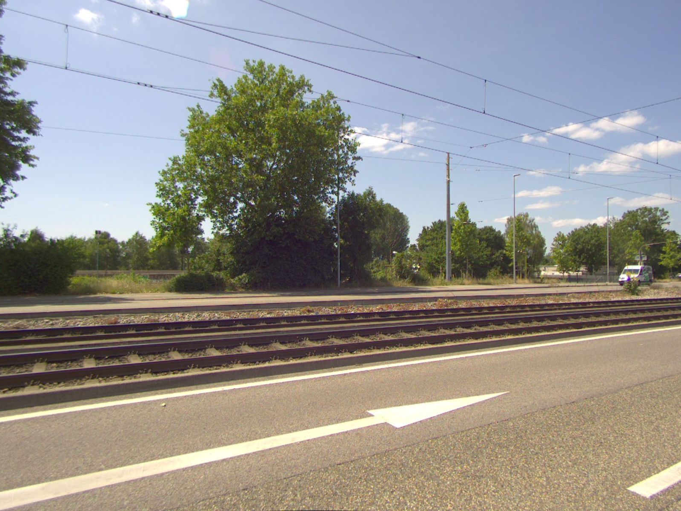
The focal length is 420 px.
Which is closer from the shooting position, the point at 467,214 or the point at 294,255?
the point at 294,255

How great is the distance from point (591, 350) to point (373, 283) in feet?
80.5

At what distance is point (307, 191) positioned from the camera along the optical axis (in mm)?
26828

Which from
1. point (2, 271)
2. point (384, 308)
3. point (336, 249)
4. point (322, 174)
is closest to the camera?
point (384, 308)

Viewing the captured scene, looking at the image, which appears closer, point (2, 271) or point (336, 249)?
point (2, 271)

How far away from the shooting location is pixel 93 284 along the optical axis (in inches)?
865

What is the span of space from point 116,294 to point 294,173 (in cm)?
1311

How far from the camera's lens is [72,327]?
30.0 feet

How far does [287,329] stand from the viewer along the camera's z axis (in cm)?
941

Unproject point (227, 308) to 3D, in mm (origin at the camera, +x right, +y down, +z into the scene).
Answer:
(-3381, 1517, 12344)

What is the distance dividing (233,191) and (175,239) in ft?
15.2

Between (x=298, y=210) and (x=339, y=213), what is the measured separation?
5.69m

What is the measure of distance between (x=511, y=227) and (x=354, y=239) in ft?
94.7

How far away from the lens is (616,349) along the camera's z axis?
298 inches

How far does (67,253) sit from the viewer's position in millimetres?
21577

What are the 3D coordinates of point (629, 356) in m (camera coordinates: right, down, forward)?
(4.69, 1.58, 7.05)

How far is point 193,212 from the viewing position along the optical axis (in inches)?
964

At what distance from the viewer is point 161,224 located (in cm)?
2390

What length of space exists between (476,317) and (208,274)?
61.0ft

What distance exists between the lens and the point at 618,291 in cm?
2657

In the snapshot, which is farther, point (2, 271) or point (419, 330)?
point (2, 271)

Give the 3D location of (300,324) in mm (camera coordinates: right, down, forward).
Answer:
(-941, 1561, 9811)

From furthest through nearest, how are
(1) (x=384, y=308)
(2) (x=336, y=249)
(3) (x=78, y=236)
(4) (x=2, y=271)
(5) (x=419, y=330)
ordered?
(2) (x=336, y=249) > (3) (x=78, y=236) > (4) (x=2, y=271) > (1) (x=384, y=308) > (5) (x=419, y=330)
